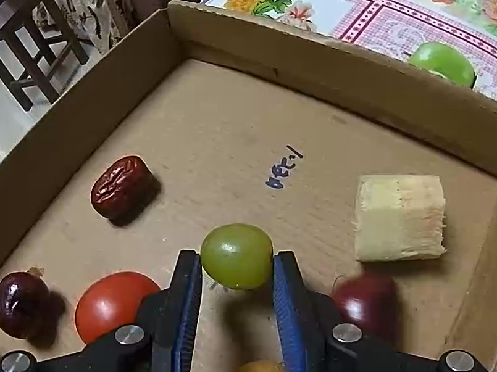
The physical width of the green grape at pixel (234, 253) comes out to 0.9 inches.
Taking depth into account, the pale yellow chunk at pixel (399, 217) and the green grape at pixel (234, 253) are 2.2 inches apart.
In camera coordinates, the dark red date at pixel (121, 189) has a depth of 6.3 inches.
